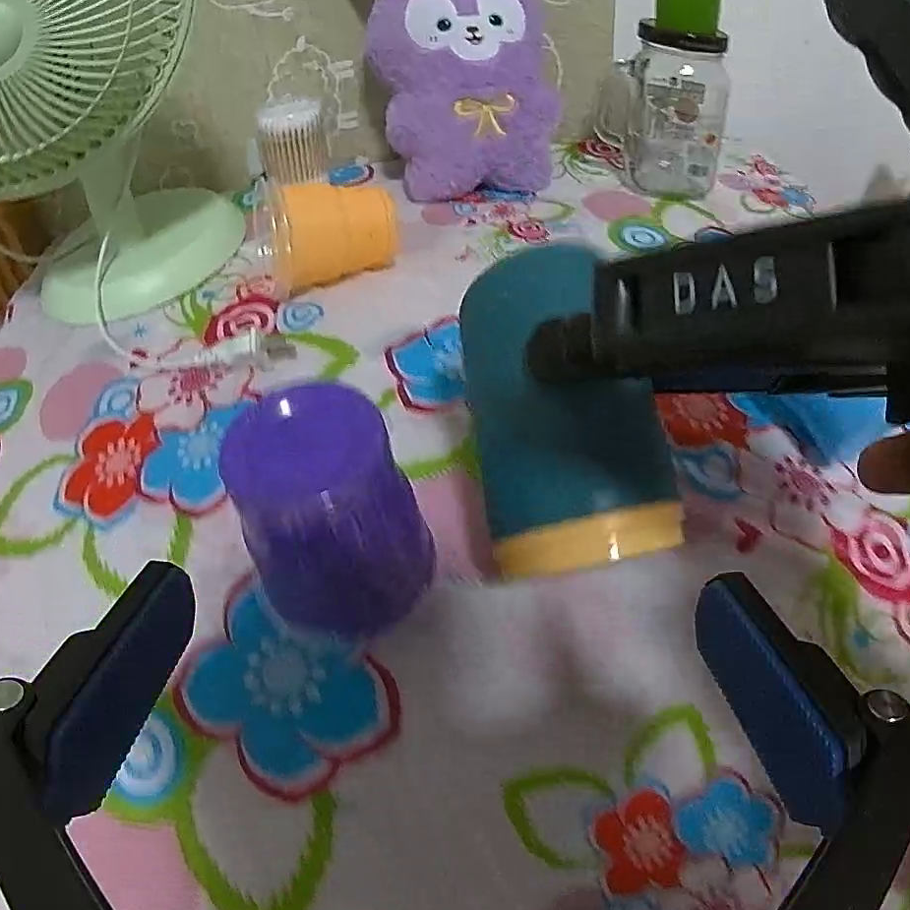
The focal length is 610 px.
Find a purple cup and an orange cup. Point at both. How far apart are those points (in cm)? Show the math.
Purple cup: at (338, 540), depth: about 17.4 cm
Orange cup: at (328, 233), depth: about 33.6 cm
Gap across the image: about 14.0 cm
Depth gap = 33.6 - 17.4 = 16.2 cm
Total distance = sqrt(gap across the image^2 + depth gap^2) = sqrt(14.0^2 + 16.2^2) = 21.4 cm
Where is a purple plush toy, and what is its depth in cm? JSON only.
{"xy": [454, 38], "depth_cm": 37.9}
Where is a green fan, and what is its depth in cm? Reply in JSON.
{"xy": [17, 7], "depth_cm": 18.8}
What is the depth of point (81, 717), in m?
0.065
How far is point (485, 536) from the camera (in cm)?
23.9
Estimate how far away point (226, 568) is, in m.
0.233
